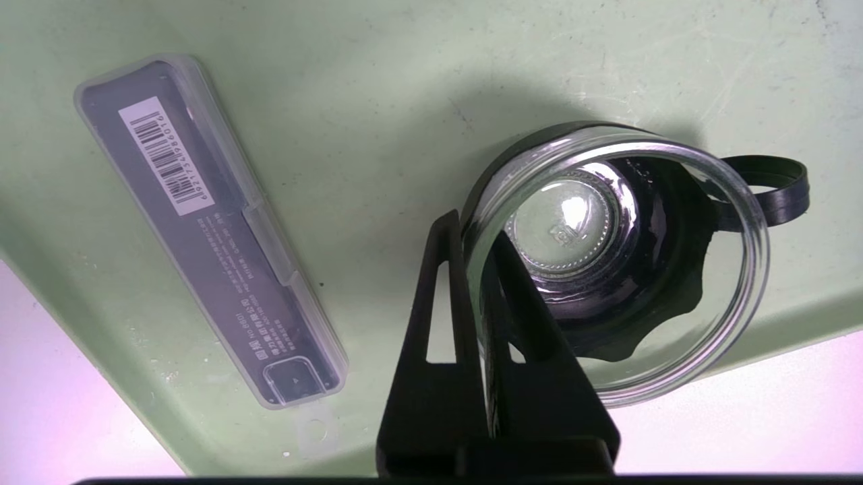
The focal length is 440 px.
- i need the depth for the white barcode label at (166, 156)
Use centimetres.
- about 12.9 centimetres
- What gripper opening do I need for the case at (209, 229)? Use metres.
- about 0.037 metres
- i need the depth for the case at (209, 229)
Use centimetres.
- about 13.8 centimetres
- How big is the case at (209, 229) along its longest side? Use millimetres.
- about 124 millimetres
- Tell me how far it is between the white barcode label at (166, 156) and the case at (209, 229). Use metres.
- about 0.025 metres
